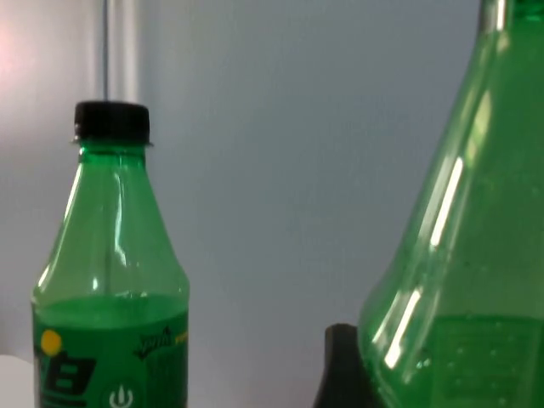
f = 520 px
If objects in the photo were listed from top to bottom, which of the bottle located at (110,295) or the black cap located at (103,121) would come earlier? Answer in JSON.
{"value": "the black cap"}
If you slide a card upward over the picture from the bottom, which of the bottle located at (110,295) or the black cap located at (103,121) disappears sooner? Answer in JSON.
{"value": "the bottle"}
